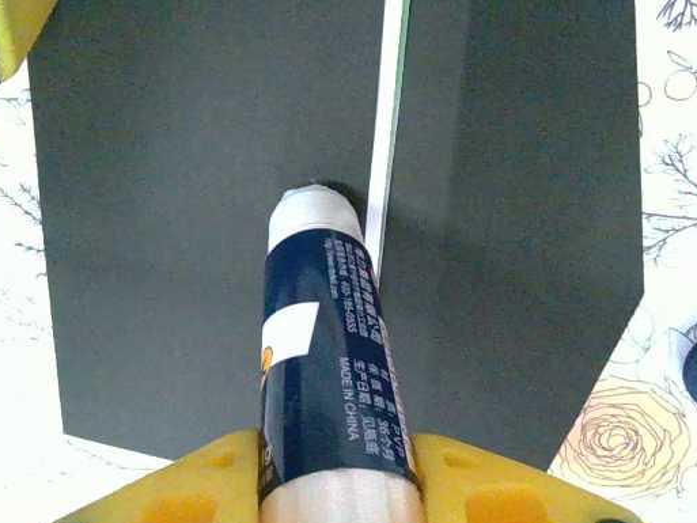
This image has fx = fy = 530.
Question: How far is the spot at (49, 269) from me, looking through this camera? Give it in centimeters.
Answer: 17.0 cm

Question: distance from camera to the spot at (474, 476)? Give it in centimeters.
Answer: 7.5 cm

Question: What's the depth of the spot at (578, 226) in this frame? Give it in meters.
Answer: 0.133 m

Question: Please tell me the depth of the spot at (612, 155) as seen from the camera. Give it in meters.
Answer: 0.127 m

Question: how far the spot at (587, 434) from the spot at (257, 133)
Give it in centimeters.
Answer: 12.3 cm

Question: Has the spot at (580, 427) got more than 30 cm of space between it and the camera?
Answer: Nope

